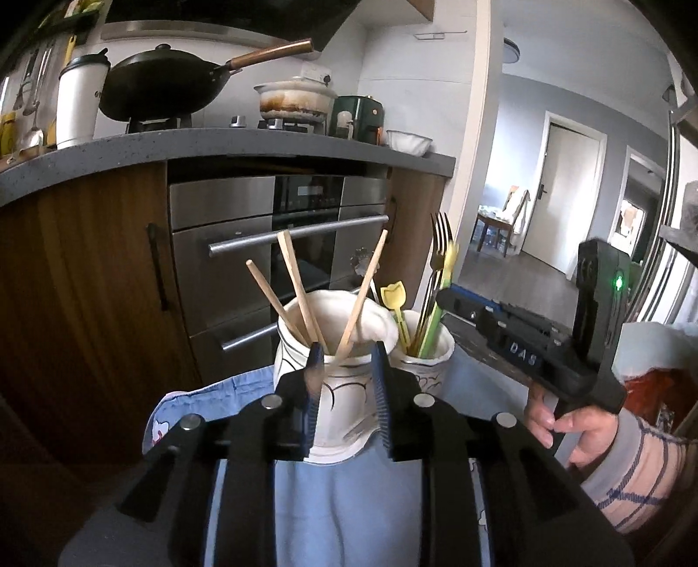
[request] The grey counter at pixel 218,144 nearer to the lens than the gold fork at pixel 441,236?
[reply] nope
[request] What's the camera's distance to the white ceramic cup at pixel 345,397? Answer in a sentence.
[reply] In this image, the depth of the white ceramic cup at pixel 345,397 is roughly 16.6 cm.
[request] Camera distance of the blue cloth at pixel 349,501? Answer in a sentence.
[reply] The distance between the lens and the blue cloth at pixel 349,501 is 19.0 cm.
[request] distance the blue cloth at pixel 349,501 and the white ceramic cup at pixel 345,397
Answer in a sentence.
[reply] The segment joining the blue cloth at pixel 349,501 and the white ceramic cup at pixel 345,397 has a length of 12.8 cm.
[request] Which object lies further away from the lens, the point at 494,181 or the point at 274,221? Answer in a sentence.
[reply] Of the point at 494,181 and the point at 274,221, the one sitting further away is the point at 494,181.
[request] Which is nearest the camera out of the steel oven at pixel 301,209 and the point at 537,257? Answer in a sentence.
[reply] Looking at the steel oven at pixel 301,209 and the point at 537,257, the camera sits closer to the steel oven at pixel 301,209.
